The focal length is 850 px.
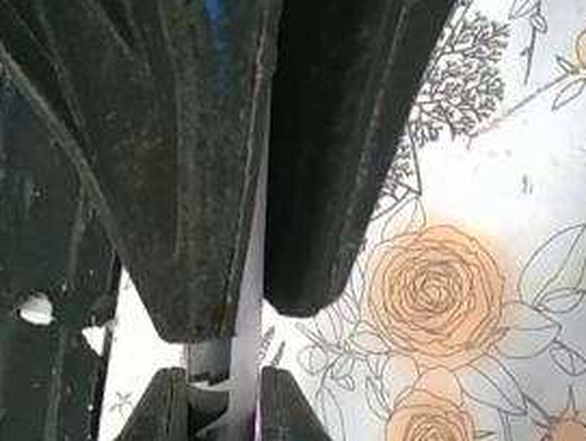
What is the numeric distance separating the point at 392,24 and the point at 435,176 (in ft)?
0.521

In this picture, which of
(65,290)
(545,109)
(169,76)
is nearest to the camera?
(169,76)

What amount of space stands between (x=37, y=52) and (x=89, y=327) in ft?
0.670

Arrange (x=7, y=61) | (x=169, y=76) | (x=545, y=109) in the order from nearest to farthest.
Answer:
(x=169, y=76) < (x=7, y=61) < (x=545, y=109)

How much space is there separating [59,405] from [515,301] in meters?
0.165

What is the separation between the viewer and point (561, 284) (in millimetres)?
228

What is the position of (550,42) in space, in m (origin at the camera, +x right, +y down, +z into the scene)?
(0.068, -0.047, 0.234)

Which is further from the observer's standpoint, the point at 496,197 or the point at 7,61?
the point at 496,197

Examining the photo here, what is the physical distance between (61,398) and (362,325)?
0.119 metres

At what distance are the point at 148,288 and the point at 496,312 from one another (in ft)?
0.489

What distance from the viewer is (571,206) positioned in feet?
0.750

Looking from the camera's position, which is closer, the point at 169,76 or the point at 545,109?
the point at 169,76

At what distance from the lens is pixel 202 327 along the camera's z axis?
0.103 meters

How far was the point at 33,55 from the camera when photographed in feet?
0.339

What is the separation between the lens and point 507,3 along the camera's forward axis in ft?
0.785

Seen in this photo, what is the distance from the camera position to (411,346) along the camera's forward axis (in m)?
0.244

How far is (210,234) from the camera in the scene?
0.093m

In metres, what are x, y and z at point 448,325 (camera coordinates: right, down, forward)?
(0.043, 0.030, 0.240)

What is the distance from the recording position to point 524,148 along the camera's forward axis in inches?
9.23

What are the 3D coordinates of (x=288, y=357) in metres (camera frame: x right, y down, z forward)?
(-0.002, 0.042, 0.260)

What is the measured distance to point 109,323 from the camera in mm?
290

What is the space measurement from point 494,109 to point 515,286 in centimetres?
4.9

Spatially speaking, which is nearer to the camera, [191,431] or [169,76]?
[169,76]
